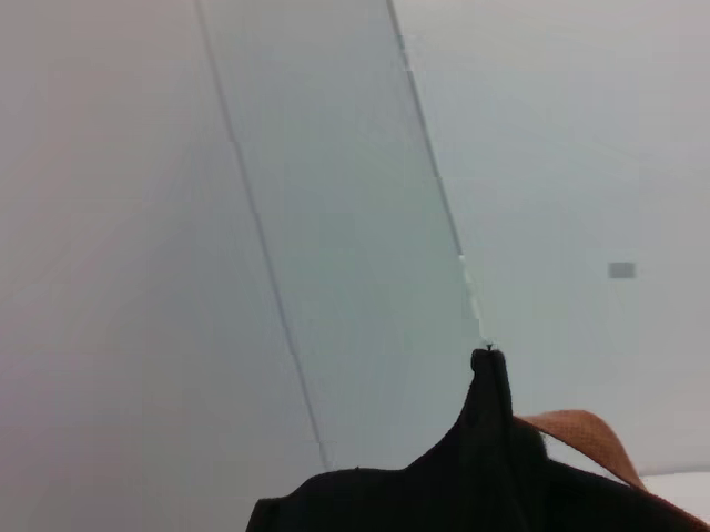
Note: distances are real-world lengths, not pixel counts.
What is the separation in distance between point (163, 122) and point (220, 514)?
1.045ft

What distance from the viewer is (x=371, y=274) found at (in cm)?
78.6

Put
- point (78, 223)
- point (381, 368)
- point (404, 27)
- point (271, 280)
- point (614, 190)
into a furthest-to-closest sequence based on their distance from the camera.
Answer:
point (404, 27)
point (614, 190)
point (381, 368)
point (271, 280)
point (78, 223)

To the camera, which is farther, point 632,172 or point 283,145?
point 632,172

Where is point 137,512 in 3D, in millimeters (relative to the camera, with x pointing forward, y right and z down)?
(474, -146, 169)

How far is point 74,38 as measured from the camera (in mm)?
501

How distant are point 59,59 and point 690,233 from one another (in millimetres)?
718

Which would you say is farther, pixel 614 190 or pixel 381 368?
pixel 614 190

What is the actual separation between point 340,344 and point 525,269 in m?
0.360

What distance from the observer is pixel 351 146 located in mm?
822

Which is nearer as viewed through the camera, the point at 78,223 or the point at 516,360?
the point at 78,223

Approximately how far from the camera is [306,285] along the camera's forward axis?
677mm

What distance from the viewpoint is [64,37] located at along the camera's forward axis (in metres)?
0.495

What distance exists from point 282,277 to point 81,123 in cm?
23.3

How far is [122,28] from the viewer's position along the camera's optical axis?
1.784ft

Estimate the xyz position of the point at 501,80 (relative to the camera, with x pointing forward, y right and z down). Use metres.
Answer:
(0.936, 0.212, -0.261)

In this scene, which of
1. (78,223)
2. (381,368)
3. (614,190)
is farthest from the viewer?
(614,190)

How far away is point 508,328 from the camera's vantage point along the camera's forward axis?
0.964 m

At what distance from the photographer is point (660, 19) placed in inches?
32.40

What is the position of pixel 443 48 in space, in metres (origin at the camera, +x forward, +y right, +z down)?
(0.977, 0.137, -0.319)

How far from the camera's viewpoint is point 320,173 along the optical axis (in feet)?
2.456

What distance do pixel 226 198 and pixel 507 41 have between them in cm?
52.1

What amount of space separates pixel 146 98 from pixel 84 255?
0.155m
